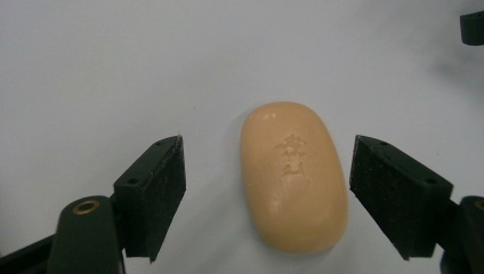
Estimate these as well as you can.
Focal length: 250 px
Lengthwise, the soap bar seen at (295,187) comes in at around 88 mm.
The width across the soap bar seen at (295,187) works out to 54 mm.
